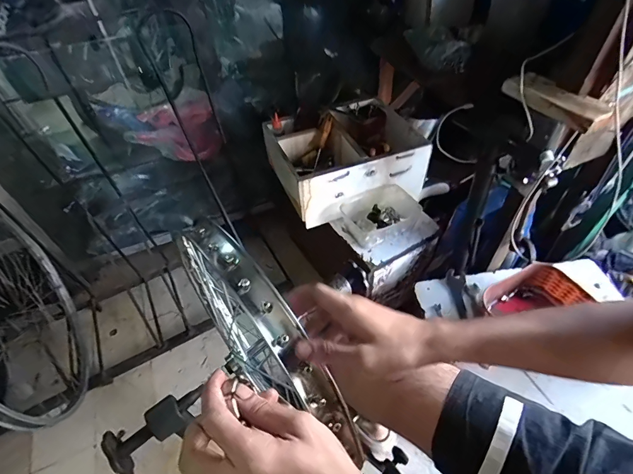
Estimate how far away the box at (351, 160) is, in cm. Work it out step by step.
Endpoints: (280, 182), (431, 143)
True span ≈ 42.7 cm
Span in the image = √((431 - 280)² + (182 - 143)²) = 156 px
Focal length ≈ 360 px
Depth = focal length · true span / span in the image = 360 · 42.7 / 156 = 98.5 cm
